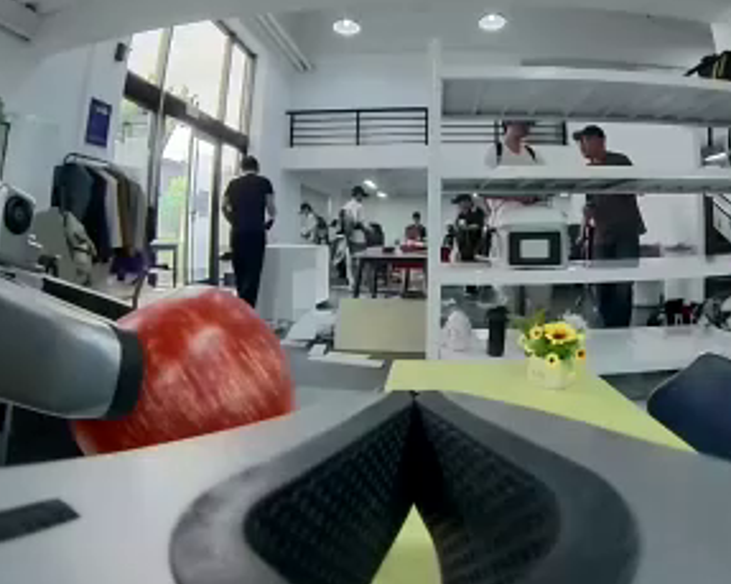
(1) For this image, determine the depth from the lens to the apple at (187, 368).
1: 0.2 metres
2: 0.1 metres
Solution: 2
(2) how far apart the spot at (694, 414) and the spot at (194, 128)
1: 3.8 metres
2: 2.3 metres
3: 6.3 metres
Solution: 3
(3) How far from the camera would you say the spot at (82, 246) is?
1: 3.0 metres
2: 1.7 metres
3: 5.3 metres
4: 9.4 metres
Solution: 1
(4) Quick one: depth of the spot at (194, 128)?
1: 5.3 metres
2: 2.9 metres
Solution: 1
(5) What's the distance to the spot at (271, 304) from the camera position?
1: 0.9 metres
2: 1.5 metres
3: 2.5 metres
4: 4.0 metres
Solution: 4
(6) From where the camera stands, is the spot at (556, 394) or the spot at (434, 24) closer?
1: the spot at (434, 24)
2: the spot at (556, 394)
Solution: 2
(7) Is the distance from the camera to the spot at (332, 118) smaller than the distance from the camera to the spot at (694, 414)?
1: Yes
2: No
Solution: 2
